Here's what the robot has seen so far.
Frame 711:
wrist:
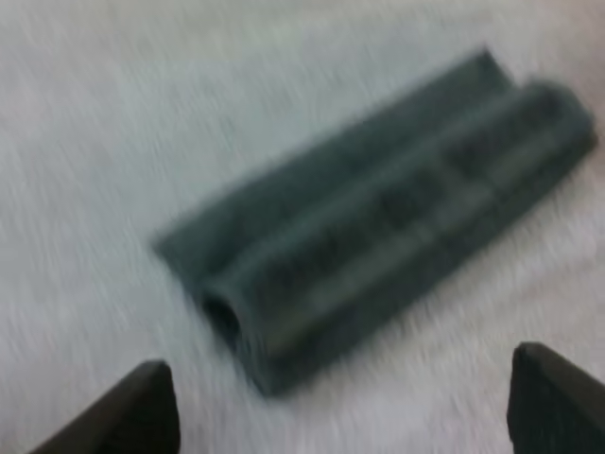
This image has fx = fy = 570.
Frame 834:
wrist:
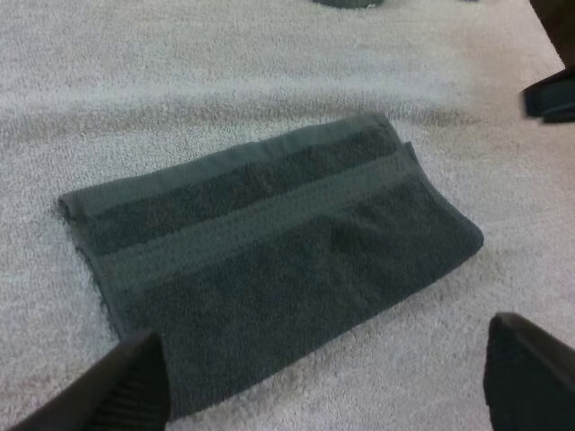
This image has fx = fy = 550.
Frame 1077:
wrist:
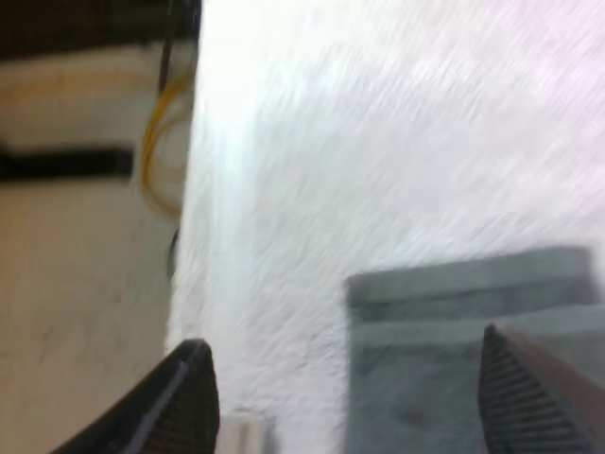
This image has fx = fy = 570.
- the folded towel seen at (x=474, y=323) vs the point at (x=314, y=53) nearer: the folded towel seen at (x=474, y=323)
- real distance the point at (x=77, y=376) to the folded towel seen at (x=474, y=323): 1.152 m
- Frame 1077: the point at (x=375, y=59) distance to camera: 0.356 m
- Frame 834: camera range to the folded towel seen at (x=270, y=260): 0.381 m
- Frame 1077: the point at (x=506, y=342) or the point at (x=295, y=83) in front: the point at (x=506, y=342)
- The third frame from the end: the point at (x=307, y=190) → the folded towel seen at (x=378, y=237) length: 0.054 m
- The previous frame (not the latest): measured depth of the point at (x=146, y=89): 0.383 m
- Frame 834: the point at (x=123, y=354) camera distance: 0.085 m
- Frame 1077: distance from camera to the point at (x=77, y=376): 1.255 m
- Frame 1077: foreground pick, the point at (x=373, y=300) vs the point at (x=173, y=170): the point at (x=373, y=300)
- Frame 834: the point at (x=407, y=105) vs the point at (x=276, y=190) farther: the point at (x=407, y=105)
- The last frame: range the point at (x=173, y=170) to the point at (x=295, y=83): 0.977 m
